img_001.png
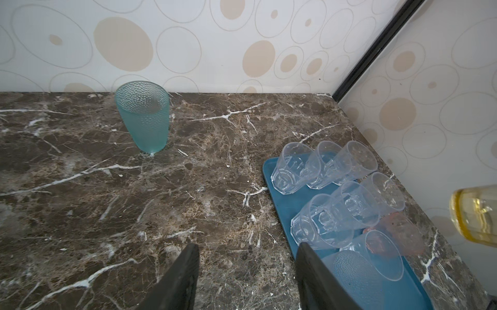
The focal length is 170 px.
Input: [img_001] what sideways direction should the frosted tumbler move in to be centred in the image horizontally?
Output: right
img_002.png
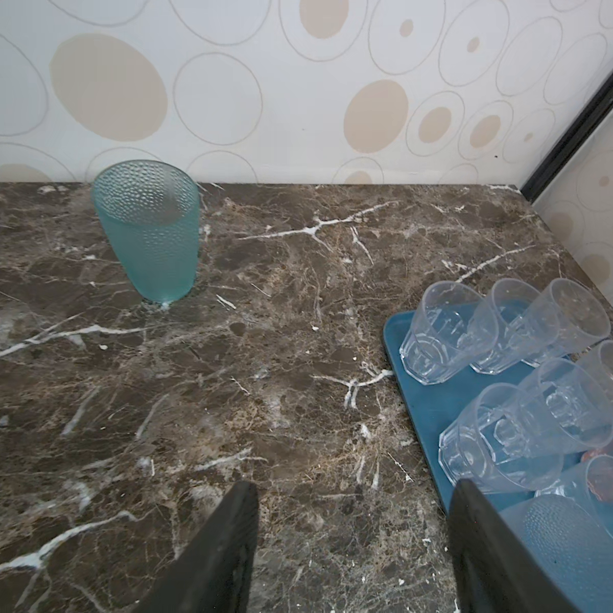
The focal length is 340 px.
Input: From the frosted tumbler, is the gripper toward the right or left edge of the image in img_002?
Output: right
